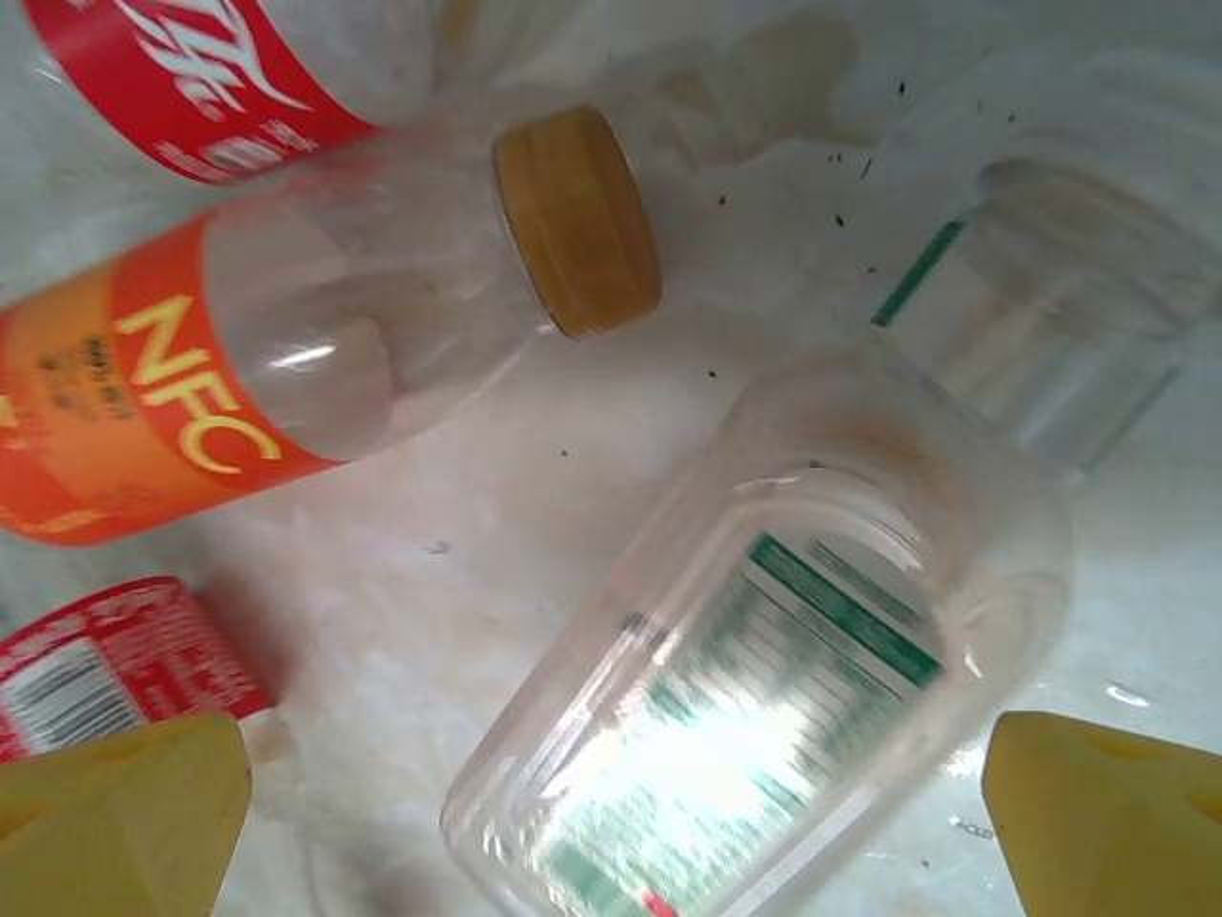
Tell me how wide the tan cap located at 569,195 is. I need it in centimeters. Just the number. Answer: 2.3
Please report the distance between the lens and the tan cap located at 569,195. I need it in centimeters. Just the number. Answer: 12.6
